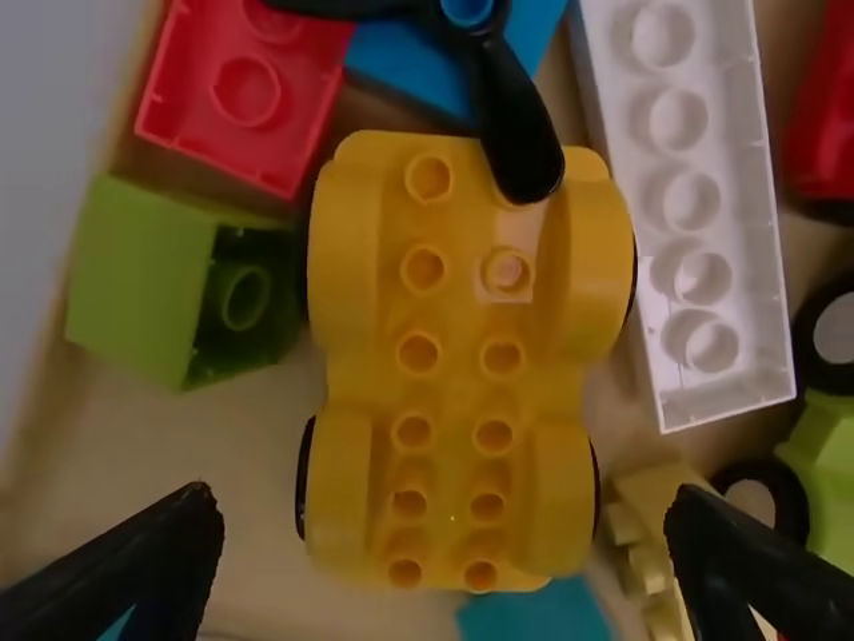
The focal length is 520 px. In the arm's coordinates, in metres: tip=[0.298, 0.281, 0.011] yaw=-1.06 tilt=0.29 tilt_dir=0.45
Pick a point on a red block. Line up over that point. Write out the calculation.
Red block: pixel (247, 88)
Where the gripper would land: (439, 480)
Offset right in the image ~ -0.037 m
Offset up in the image ~ 0.079 m
Image right, in the arm's axes = (cos(yaw), sin(yaw)) = (cos(-1.06), sin(-1.06)) = (0.489, -0.872)
Image up, in the arm's axes = (-sin(yaw), cos(yaw)) = (0.872, 0.489)
Move = offset right * image right + offset up * image up = -0.037 * (0.489, -0.872) + 0.079 * (0.872, 0.489) = (0.051, 0.071) m
Target = tip + move = (0.298, 0.281) + (0.051, 0.071) = (0.349, 0.352) m
Length of the move = sqrt(0.051**2 + 0.071**2) = 0.087 m
Already lined up (within 0.02 m)? 0.087 >= 0.02, so no
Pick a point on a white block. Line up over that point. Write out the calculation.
White block: pixel (687, 200)
Where the gripper would land: (439, 480)
Offset right in the image ~ 0.054 m
Offset up in the image ~ 0.057 m
Image right, in the arm's axes = (cos(yaw), sin(yaw)) = (cos(-1.06), sin(-1.06)) = (0.489, -0.872)
Image up, in the arm's axes = (-sin(yaw), cos(yaw)) = (0.872, 0.489)
Move = offset right * image right + offset up * image up = 0.054 * (0.489, -0.872) + 0.057 * (0.872, 0.489) = (0.076, -0.019) m
Target = tip + move = (0.298, 0.281) + (0.076, -0.019) = (0.374, 0.262) m
Length of the move = sqrt(0.076**2 + (-0.019)**2) = 0.078 m
Already lined up (within 0.02 m)? 0.078 >= 0.02, so no
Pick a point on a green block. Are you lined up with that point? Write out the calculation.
Green block: pixel (146, 279)
Where the gripper would land: (439, 480)
Offset right in the image ~ -0.052 m
Offset up in the image ~ 0.043 m
Image right, in the arm's axes = (cos(yaw), sin(yaw)) = (cos(-1.06), sin(-1.06)) = (0.489, -0.872)
Image up, in the arm's axes = (-sin(yaw), cos(yaw)) = (0.872, 0.489)
Move = offset right * image right + offset up * image up = -0.052 * (0.489, -0.872) + 0.043 * (0.872, 0.489) = (0.012, 0.066) m
Target = tip + move = (0.298, 0.281) + (0.012, 0.066) = (0.310, 0.347) m
Length of the move = sqrt(0.012**2 + 0.066**2) = 0.067 m
Lined up (within 0.02 m)? 0.067 >= 0.02, so no
